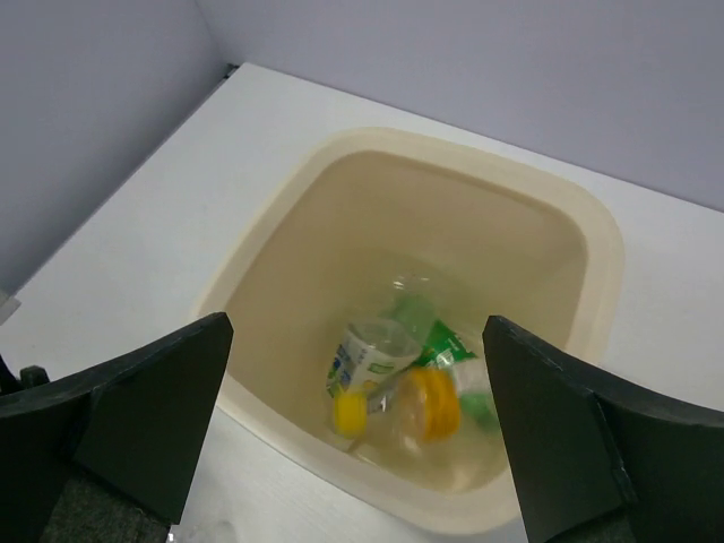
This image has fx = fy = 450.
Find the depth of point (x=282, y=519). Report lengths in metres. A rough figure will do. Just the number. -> 0.43
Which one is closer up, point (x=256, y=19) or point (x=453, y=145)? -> point (x=453, y=145)
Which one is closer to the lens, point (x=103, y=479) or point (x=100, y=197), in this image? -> point (x=103, y=479)
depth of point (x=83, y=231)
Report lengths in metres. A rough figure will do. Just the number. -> 0.65
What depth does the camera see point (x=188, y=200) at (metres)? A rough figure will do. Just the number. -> 0.65
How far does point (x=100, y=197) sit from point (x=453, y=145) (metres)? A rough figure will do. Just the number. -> 0.66
